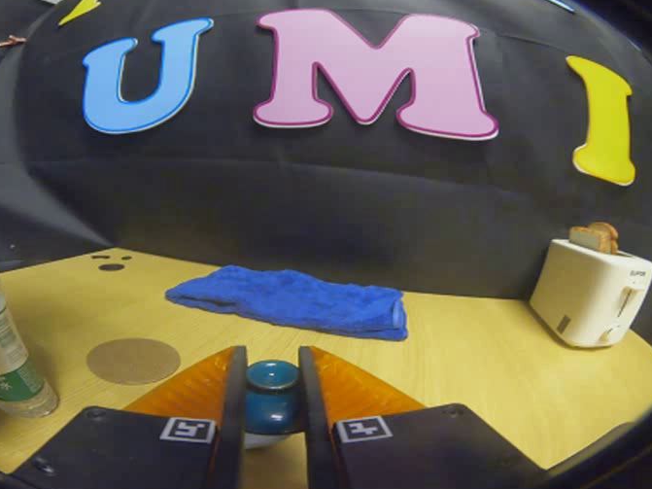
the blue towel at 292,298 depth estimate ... 47.2 cm.
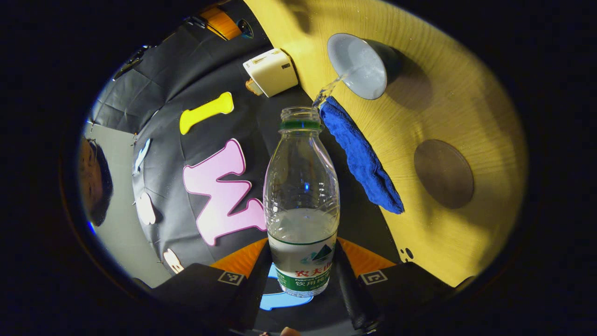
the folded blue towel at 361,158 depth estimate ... 35.8 cm.
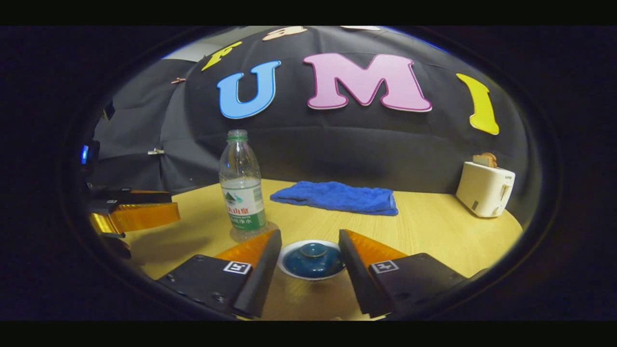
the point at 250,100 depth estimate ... 51.7 cm.
